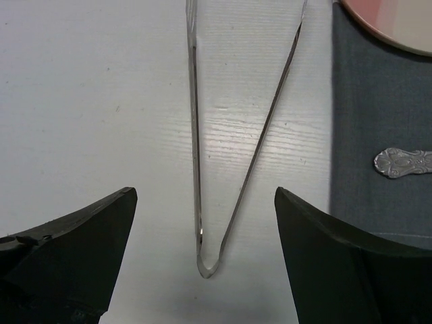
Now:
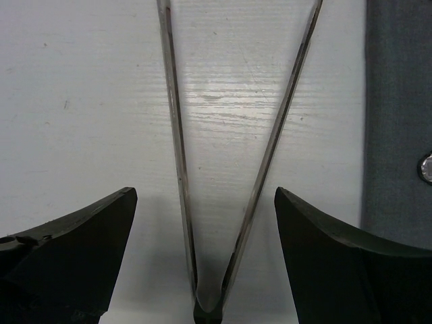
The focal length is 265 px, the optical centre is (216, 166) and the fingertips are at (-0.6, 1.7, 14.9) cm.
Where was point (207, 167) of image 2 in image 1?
[215, 157]
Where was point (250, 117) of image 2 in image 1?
[247, 122]
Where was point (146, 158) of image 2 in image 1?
[171, 148]
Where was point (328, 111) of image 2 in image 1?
[305, 119]
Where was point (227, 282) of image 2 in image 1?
[223, 245]
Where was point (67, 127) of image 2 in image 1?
[116, 125]
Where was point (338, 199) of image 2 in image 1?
[312, 184]
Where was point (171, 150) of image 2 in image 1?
[190, 145]
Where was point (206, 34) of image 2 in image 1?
[219, 64]
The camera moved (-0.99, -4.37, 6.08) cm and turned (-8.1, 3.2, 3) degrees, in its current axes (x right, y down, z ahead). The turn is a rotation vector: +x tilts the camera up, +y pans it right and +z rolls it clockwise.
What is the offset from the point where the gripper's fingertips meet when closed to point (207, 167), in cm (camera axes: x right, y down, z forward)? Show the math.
Same point in image 1: (215, 157)
Lens distortion: small
Corrected for the turn = (215, 157) rotated by (8.1, -3.2, -3) degrees = (199, 119)
Shift in y = 119 - 167 = -48 px
Pixels from centre = 119 - 166 = -47 px
Depth = (focal length · move down - pixels from centre · move ahead) / shift = (265 · (-4.37) - (-47) · 6.08) / (-48) = (-1158.05 - (-285.76)) / (-48) = -872.29 / (-48) = 18.2 cm
Right of the camera = (x - centre x) · depth / focal length = (207 - 216) · 18.2 / 265 = -0.6 cm
Down from the camera = (y - centre y) · depth / focal length = (167 - 166) · 18.2 / 265 = 0.1 cm
From the fingertips = (right, down, depth) - fingertips = (-0.6, 0.1, 18.2) - (-0.6, 1.7, 14.9) = (0.0, -1.6, 3.3) cm
Between the fingers? no
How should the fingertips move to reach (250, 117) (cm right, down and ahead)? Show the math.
Same point in image 1: (247, 122)
Lens distortion: small
Corrected for the turn = (247, 122) rotated by (8.1, -3.2, -3) degrees = (229, 81)
Shift in y = 81 - 117 = -36 px
Pixels from centre = 81 - 166 = -85 px
Depth = (focal length · move down - pixels from centre · move ahead) / shift = (265 · (-4.37) - (-85) · 6.08) / (-36) = (-1158.05 - (-516.8)) / (-36) = -641.25 / (-36) = 17.8 cm
Right of the camera = (x - centre x) · depth / focal length = (250 - 216) · 17.8 / 265 = 2.3 cm
Down from the camera = (y - centre y) · depth / focal length = (117 - 166) · 17.8 / 265 = -3.3 cm
From the fingertips = (right, down, depth) - fingertips = (2.3, -3.3, 17.8) - (-0.6, 1.7, 14.9) = (2.9, -5.0, 2.9) cm
Between the fingers? no
